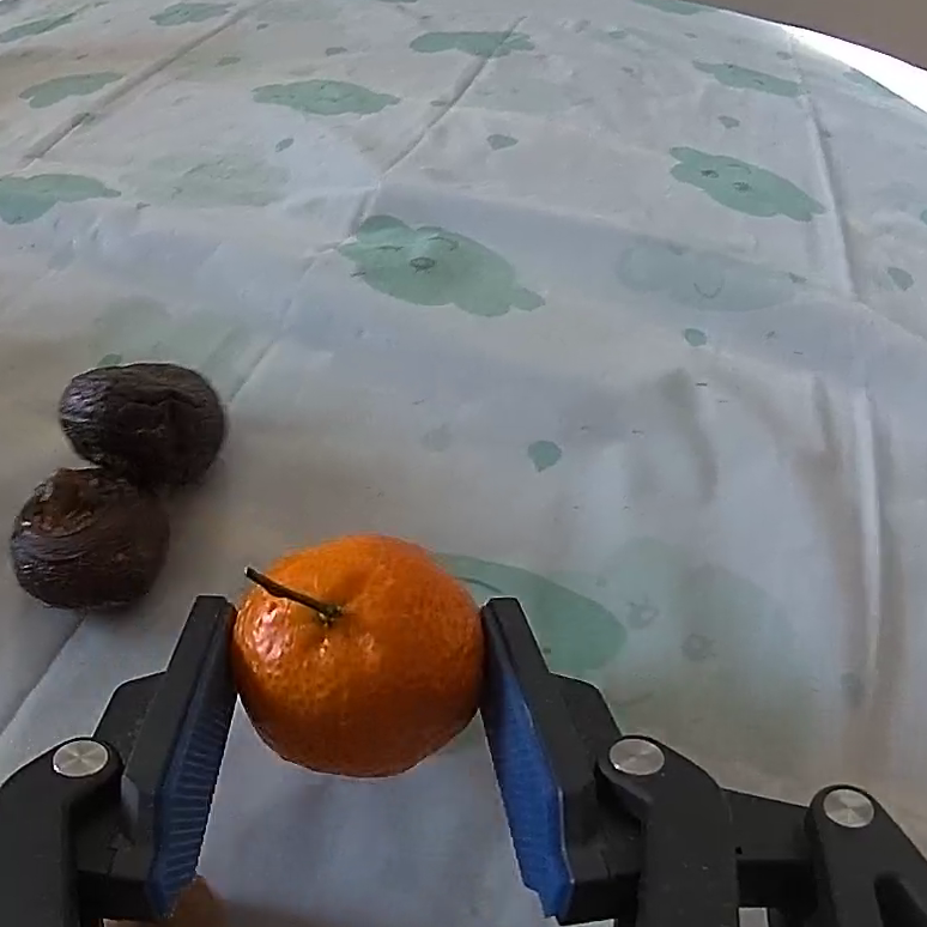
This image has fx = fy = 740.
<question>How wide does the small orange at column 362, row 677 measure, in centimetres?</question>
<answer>3.6 cm</answer>
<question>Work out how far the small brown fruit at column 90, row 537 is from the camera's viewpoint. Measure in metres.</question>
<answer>0.142 m</answer>
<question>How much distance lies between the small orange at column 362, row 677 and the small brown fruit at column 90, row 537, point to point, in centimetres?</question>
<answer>7.3 cm</answer>
